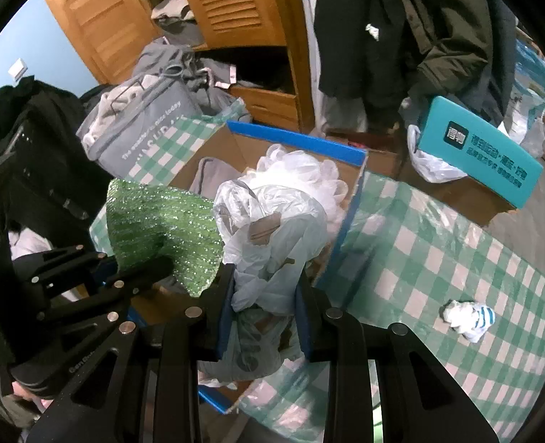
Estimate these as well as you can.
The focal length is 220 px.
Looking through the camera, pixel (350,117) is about 69.8 centimetres away.
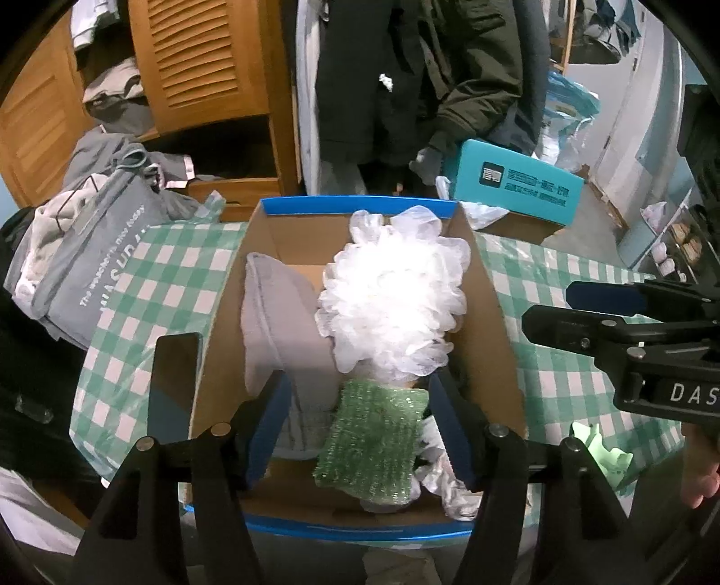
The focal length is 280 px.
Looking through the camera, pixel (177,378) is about 27.7 centimetres away.
